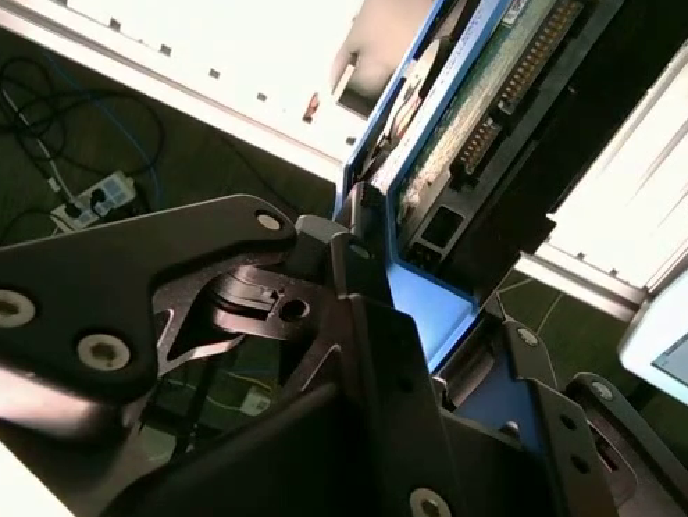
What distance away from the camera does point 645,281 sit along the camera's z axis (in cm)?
51.4

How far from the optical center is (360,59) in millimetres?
423

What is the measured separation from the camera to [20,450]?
0.207ft

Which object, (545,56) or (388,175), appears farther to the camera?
(388,175)

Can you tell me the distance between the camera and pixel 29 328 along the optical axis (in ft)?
0.22

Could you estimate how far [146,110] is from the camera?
1.32 metres

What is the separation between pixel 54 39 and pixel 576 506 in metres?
0.48

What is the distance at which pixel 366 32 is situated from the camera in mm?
414

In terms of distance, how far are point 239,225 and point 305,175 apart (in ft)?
4.24

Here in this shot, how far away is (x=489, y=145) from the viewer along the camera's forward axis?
4.82 inches

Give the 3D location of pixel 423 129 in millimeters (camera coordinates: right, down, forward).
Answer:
(22, -36, 155)

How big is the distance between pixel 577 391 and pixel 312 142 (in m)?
0.38

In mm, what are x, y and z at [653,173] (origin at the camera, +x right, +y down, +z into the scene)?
(267, -74, 463)

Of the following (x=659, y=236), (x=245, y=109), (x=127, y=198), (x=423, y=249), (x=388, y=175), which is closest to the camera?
(x=423, y=249)

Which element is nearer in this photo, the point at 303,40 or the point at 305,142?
the point at 303,40

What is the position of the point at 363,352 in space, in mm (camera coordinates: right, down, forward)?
(3, 15, 85)

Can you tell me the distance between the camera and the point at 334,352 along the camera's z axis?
93 mm

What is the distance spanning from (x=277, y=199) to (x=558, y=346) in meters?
0.95

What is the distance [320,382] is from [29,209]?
157.7 centimetres

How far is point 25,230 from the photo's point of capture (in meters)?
1.47

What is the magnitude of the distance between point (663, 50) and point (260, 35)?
0.37m

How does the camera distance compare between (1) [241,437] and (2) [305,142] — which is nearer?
(1) [241,437]

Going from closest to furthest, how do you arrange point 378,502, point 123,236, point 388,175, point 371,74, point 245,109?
point 378,502, point 123,236, point 388,175, point 371,74, point 245,109
